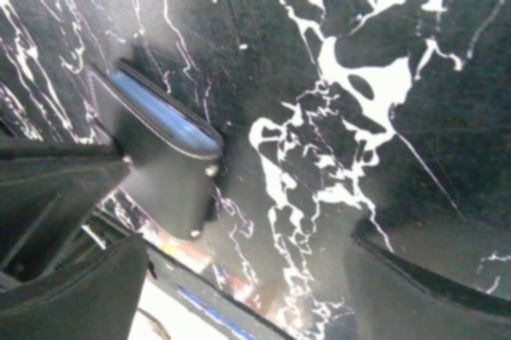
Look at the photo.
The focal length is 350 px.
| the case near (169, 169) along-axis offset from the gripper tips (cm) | 4.8 |
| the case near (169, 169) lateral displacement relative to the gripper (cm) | 4.0 left |
